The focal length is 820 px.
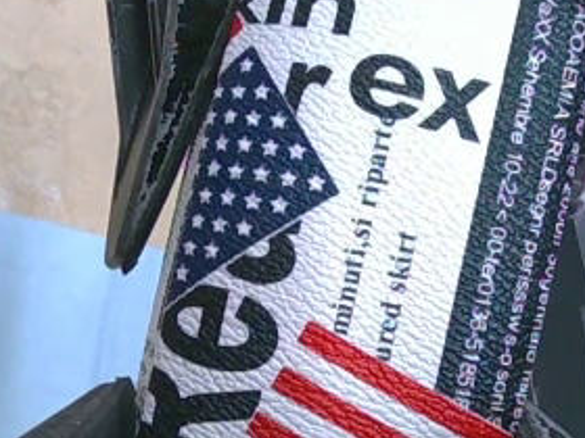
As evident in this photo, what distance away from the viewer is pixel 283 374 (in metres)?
0.122

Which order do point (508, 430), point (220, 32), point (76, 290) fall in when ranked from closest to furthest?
point (508, 430) → point (220, 32) → point (76, 290)

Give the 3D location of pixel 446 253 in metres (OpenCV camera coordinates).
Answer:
(0.023, 0.005, 0.123)

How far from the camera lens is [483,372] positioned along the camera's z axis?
0.124 metres

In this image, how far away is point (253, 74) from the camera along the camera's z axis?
13.1 cm

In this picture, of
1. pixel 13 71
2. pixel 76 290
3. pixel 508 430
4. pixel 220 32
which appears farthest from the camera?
pixel 13 71

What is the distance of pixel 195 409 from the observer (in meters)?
0.126

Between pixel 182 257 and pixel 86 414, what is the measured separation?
2.9 centimetres

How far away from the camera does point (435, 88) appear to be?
0.124 meters

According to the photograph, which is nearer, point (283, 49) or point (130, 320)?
point (283, 49)

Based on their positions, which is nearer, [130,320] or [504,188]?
[504,188]

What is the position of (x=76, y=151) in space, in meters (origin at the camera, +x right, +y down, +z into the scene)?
(-0.112, -0.035, 0.440)

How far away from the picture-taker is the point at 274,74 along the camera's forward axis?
129mm

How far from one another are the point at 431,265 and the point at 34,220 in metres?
0.326

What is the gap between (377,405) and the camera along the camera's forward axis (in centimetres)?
12.0

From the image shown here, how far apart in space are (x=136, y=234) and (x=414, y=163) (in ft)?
0.199

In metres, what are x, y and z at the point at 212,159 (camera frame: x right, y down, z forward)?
(-0.013, -0.009, 0.132)

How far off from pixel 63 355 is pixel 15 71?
0.523 feet

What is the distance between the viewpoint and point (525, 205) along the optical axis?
12.7cm

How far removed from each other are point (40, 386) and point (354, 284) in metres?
0.290

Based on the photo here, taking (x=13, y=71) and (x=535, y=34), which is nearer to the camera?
(x=535, y=34)

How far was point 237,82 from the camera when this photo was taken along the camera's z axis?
133mm

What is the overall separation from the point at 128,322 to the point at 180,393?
287 millimetres
